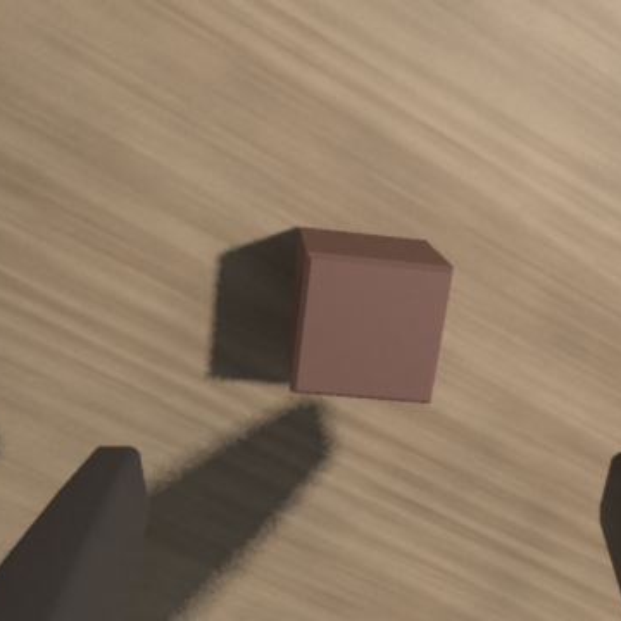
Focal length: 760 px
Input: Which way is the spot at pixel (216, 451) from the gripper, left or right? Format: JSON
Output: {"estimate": "left"}
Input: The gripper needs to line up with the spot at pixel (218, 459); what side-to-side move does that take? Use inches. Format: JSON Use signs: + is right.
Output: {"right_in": -1.6}
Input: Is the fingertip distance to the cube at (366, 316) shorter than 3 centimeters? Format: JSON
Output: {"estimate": false}
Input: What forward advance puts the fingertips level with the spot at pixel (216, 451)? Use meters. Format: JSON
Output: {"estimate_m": 0.060}
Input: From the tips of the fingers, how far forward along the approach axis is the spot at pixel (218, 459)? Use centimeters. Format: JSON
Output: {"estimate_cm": 5.9}
